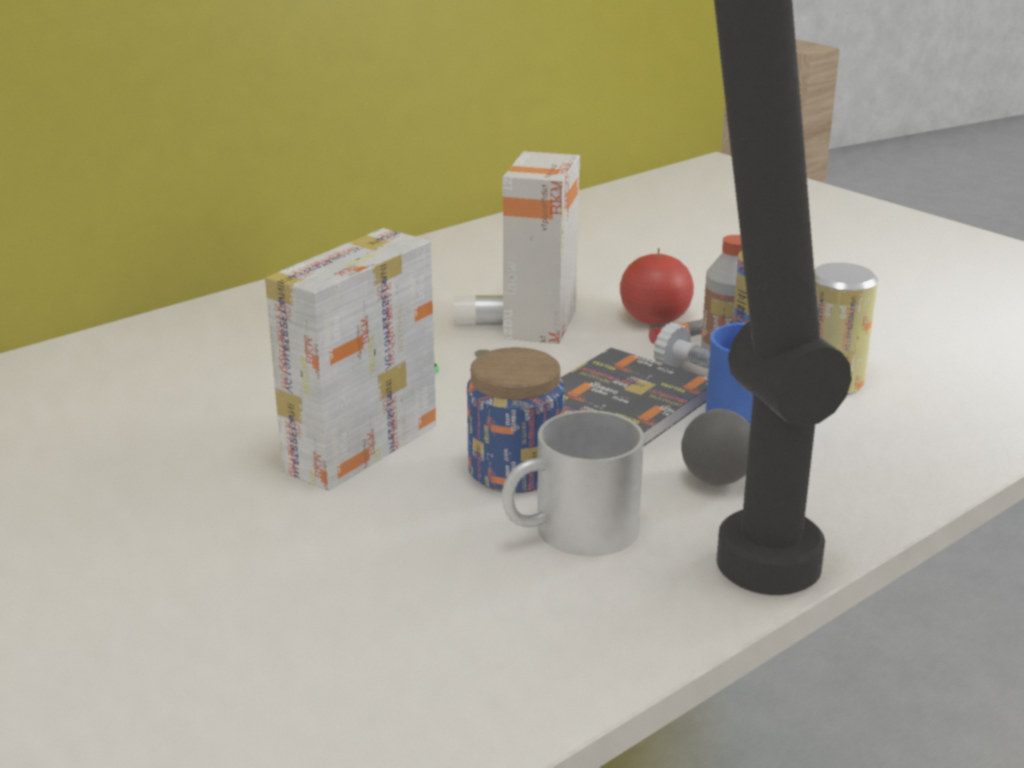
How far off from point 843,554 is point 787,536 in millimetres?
85

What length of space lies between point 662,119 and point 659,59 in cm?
9.3

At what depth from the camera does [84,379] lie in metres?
1.381

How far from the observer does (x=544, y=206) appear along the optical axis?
1.390 meters

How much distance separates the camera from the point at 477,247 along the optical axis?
1725 millimetres

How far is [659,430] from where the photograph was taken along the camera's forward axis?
1.271 m

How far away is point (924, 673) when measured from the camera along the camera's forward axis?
6.958 ft

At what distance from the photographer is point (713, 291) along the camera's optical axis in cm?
139.2

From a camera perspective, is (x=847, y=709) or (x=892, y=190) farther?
(x=892, y=190)

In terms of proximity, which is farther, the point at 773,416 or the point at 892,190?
the point at 892,190

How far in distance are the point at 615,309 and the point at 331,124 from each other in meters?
0.415

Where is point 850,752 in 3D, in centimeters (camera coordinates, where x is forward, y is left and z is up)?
(195.9, -49.8, -54.2)

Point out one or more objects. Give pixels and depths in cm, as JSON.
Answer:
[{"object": "ball", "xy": [716, 447], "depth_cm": 114.9}, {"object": "mug", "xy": [584, 488], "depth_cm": 106.0}]

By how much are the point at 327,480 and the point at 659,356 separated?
0.395 m

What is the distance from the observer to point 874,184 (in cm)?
435.4

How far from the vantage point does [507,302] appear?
144.9 centimetres

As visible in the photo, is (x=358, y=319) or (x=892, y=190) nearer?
(x=358, y=319)

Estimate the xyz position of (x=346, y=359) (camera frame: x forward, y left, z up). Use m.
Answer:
(1.150, 0.143, 0.021)
